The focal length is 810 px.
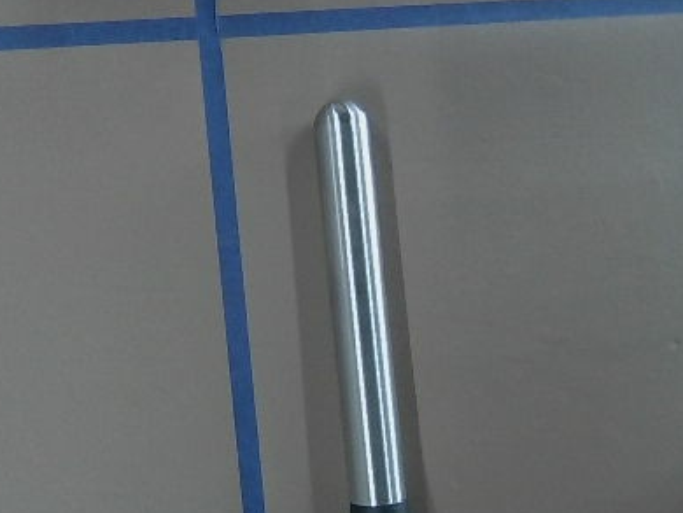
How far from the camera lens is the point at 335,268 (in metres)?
0.353

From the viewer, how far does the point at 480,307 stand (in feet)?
1.235

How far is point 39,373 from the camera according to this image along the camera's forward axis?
1.103ft

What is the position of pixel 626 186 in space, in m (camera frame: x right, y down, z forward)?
(0.132, -0.032, 0.392)

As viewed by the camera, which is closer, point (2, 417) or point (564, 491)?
point (2, 417)

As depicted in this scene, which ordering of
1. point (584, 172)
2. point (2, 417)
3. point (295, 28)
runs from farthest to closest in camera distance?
point (584, 172) > point (295, 28) > point (2, 417)

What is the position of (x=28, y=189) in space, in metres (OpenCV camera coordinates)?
(-0.132, -0.028, 0.338)

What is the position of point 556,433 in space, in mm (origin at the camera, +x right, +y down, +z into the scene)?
(99, 82, 381)

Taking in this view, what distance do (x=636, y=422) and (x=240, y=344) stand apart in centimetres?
19.0

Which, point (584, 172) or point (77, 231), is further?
point (584, 172)

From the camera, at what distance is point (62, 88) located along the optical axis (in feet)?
1.124

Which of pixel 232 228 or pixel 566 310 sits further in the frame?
pixel 566 310

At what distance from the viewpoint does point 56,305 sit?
0.339m

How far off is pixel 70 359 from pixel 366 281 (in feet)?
0.430

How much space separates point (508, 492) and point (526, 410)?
0.039 metres

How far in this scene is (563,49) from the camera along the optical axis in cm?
38.8

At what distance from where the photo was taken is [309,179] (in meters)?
0.363

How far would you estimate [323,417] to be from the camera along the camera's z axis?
360 millimetres

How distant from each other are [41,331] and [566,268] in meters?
0.237

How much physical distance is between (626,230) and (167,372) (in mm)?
221

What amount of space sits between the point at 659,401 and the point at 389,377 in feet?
0.447

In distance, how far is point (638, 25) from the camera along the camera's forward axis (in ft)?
1.298

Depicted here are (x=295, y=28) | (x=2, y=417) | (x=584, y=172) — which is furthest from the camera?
(x=584, y=172)
